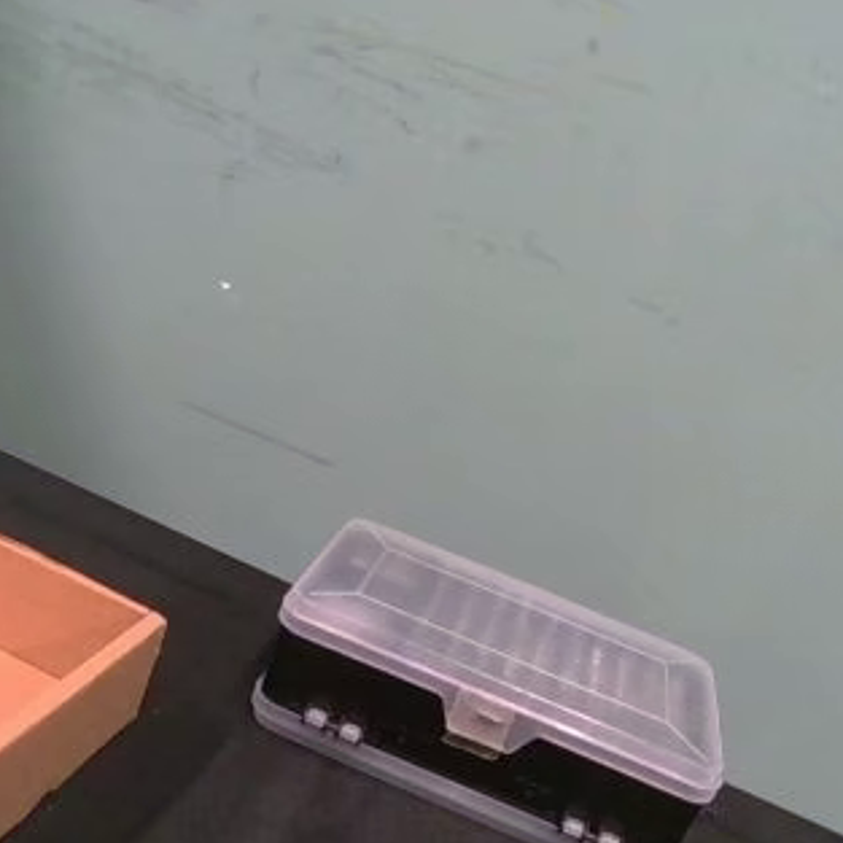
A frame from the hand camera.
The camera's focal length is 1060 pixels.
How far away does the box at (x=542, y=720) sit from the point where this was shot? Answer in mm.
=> Around 344 mm.
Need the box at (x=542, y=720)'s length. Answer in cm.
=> Around 15.2 cm.
